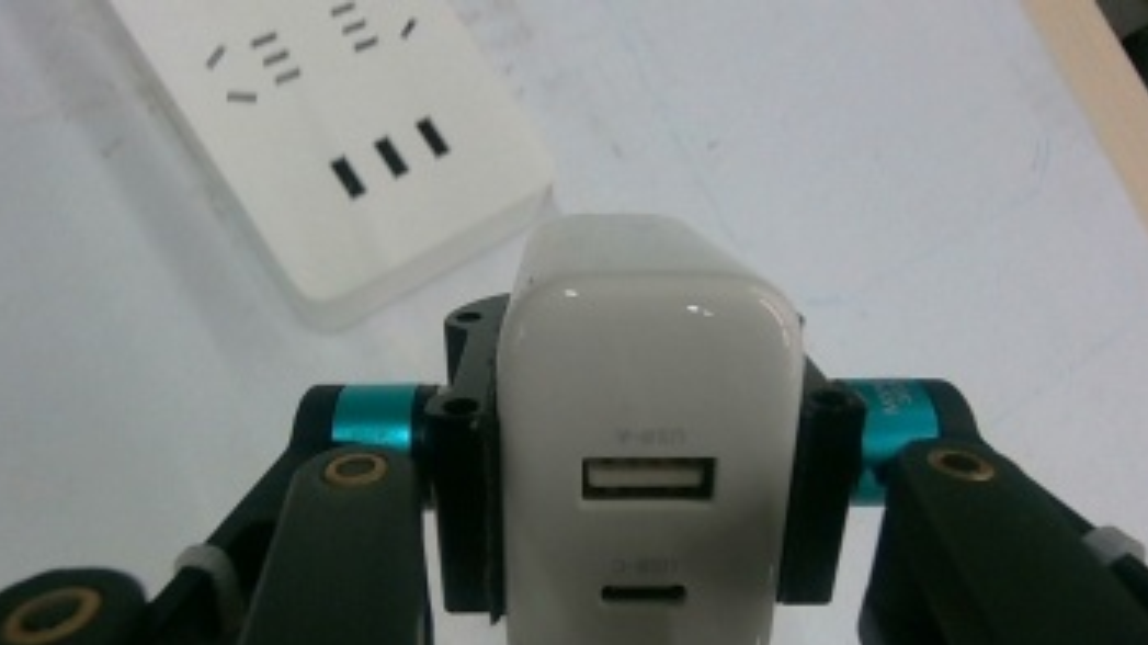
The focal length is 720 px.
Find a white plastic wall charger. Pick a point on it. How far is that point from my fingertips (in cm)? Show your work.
Where the fingertips would meet: at (614, 436), depth ≈ 11.2 cm
White plastic wall charger: at (646, 495), depth ≈ 8.5 cm
Forward = object depth - fingertip depth = 8.5 - 11.2 = -2.7 cm
Right of the fingertips ≈ 0.2 cm
Down from the fingertips ≈ 0.5 cm
Distance = √(forward² + right² + down²) = √((-2.7)² + 0.2² + 0.5²) = 2.8 cm
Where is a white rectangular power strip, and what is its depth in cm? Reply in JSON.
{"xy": [340, 133], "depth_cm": 20.3}
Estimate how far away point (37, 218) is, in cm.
20.5
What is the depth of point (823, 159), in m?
0.285
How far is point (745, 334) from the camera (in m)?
0.079
